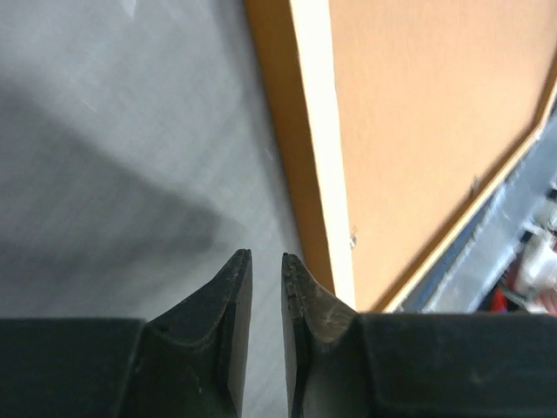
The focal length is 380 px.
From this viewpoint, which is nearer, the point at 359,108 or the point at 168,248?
the point at 168,248

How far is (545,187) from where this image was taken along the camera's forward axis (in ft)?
2.436

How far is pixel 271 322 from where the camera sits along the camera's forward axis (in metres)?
0.210

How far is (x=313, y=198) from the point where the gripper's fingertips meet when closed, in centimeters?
3.2

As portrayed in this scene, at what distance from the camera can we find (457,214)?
0.362m

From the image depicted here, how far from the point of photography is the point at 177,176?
0.122 m

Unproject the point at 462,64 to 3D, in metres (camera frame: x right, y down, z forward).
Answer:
(0.115, -0.090, 0.237)

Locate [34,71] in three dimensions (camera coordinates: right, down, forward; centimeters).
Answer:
(-5.4, -3.1, 8.2)

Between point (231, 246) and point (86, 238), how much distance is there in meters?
0.061

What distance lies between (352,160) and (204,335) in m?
0.140

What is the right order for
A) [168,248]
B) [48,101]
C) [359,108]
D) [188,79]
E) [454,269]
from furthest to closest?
1. [454,269]
2. [359,108]
3. [168,248]
4. [188,79]
5. [48,101]

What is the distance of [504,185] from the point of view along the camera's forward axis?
1.565 ft

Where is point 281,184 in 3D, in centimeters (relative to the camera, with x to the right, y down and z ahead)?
(0.1, -1.1, 16.2)

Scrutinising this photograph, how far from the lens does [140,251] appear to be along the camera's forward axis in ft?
0.407

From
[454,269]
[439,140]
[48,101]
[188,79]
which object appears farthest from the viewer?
[454,269]

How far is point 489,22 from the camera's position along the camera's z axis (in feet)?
0.776

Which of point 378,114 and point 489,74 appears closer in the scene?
point 378,114

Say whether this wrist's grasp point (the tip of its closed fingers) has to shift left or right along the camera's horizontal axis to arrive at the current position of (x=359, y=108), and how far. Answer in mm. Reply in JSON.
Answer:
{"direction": "right", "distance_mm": 43}

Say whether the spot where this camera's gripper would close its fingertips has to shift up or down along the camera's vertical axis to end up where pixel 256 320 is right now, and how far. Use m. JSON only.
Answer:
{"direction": "down", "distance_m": 0.040}

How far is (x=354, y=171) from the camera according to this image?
196 millimetres

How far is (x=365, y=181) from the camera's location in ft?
0.683

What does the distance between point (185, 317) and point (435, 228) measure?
30.0cm

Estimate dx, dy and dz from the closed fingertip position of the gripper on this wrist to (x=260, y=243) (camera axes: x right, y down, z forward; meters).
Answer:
(-0.002, -0.003, 0.020)

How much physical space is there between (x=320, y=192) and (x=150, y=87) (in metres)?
0.076

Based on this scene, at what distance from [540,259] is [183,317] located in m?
1.200

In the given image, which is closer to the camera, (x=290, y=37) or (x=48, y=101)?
(x=48, y=101)

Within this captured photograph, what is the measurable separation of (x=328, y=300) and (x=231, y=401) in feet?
0.104
